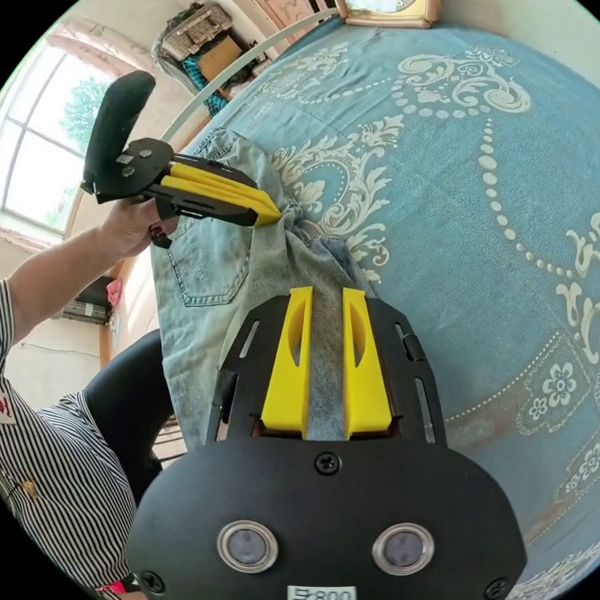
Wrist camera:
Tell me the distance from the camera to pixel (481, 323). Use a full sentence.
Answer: Judging by eye, pixel (481, 323) is 12.5 centimetres from the camera.
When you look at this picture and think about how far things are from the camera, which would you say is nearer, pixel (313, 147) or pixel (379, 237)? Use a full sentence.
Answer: Of pixel (313, 147) and pixel (379, 237), nearest the camera position is pixel (379, 237).
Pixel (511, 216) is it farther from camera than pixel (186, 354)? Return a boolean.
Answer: False
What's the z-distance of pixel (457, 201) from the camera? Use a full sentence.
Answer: The camera is separated from pixel (457, 201) by 14.7 centimetres.
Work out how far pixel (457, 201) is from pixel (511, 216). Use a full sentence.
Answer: The actual distance between pixel (457, 201) and pixel (511, 216) is close to 5.3 centimetres.
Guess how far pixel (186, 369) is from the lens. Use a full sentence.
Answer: Judging by eye, pixel (186, 369) is 25.3 centimetres from the camera.
